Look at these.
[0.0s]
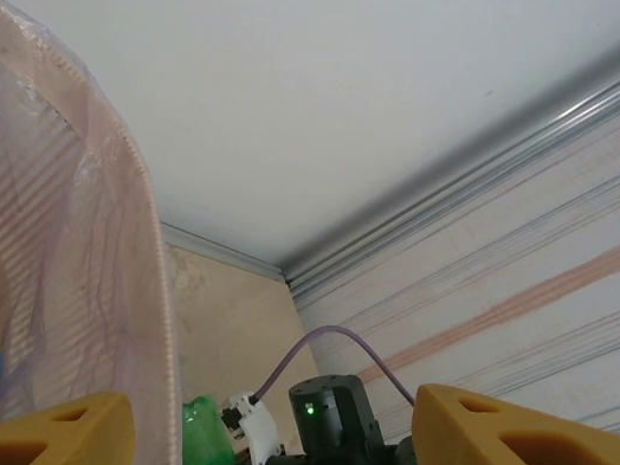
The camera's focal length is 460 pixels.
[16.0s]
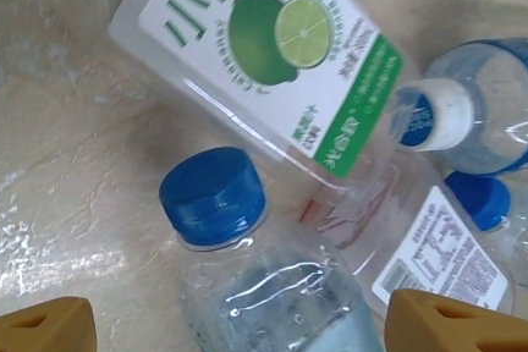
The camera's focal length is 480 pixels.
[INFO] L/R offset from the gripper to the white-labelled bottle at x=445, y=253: Right by 9.5 cm.
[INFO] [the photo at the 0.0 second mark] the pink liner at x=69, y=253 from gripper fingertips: 15.1 cm.
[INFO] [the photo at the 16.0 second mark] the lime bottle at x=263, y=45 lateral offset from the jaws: Right by 0.8 cm.
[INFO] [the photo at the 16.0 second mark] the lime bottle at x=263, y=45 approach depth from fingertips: 7.2 cm.
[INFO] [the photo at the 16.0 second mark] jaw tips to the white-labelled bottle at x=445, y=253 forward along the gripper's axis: 10.2 cm.
